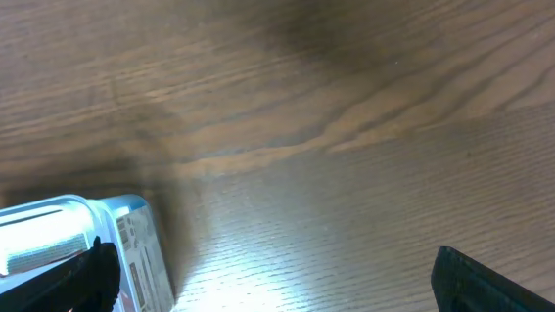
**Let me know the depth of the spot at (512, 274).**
0.264 m

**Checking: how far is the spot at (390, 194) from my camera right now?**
0.268 m

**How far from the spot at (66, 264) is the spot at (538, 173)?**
0.327 m

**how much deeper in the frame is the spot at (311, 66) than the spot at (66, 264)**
0.194 m

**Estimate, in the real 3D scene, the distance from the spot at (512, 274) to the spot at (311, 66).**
0.242 m

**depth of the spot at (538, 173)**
0.263 m

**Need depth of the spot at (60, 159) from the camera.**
0.278 m

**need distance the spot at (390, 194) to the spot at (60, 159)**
0.289 m

